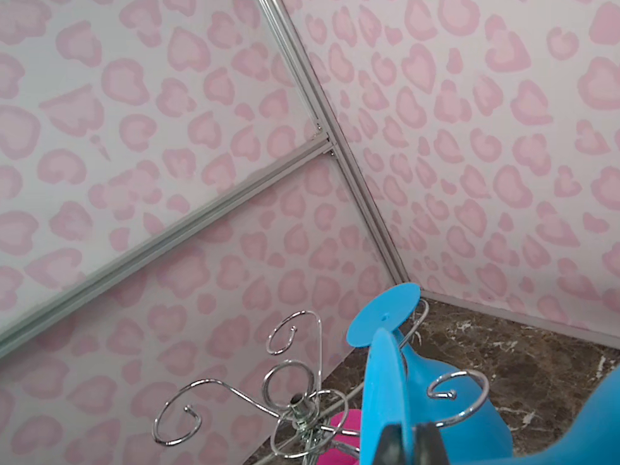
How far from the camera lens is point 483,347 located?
72.1 centimetres

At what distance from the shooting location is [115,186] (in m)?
0.790

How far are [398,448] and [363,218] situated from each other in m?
0.924

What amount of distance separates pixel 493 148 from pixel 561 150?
11.2 centimetres

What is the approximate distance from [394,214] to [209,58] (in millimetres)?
468

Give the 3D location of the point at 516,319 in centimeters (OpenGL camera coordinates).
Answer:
(37.9, -15.1, -72.6)

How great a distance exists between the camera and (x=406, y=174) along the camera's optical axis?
32.42 inches

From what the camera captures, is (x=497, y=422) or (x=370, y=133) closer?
(x=497, y=422)

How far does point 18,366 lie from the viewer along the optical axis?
75.6 centimetres

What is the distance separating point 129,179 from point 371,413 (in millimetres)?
754

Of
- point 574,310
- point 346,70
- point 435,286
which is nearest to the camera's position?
point 574,310

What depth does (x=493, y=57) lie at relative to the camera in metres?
0.533

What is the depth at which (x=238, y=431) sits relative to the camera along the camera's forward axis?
906mm

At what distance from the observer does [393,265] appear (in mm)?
1019

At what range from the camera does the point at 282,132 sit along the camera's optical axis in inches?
35.61

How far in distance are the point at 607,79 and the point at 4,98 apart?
0.829m

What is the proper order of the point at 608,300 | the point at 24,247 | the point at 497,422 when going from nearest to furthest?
the point at 497,422 < the point at 608,300 < the point at 24,247

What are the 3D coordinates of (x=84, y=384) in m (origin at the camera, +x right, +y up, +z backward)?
(-0.343, -0.223, -0.792)

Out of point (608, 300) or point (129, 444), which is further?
point (129, 444)

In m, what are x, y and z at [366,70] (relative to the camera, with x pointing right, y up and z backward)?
(0.106, 0.278, -0.760)

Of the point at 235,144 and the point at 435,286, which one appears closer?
the point at 235,144

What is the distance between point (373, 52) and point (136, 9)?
404mm

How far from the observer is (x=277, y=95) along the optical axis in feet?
2.933
